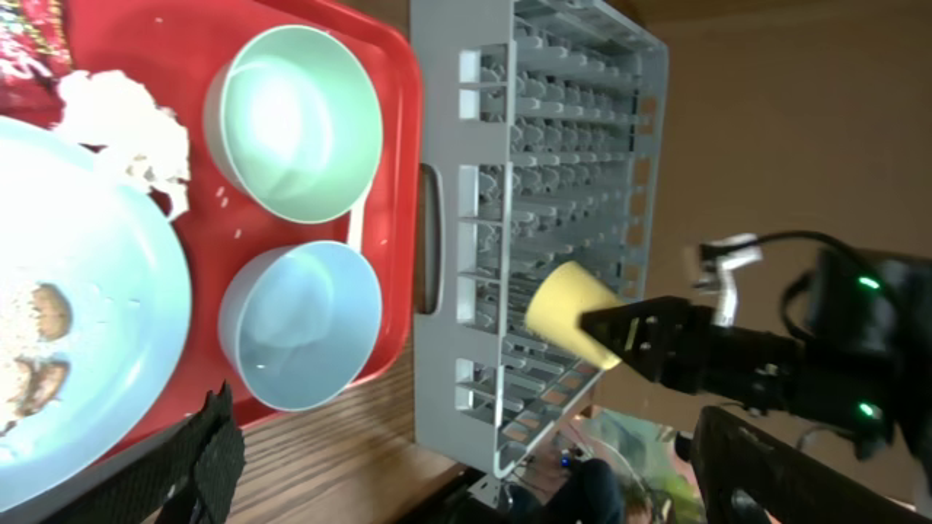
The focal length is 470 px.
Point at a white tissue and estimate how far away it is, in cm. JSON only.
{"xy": [114, 118], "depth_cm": 22.5}
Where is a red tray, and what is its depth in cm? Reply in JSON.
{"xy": [169, 41], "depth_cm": 26.3}
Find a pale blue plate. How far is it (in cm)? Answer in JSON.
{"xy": [89, 237], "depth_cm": 24.2}
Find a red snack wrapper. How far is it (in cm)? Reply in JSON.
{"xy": [34, 42], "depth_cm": 21.5}
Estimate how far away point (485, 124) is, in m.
0.397
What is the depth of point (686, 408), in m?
0.927
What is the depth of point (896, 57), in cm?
67.7
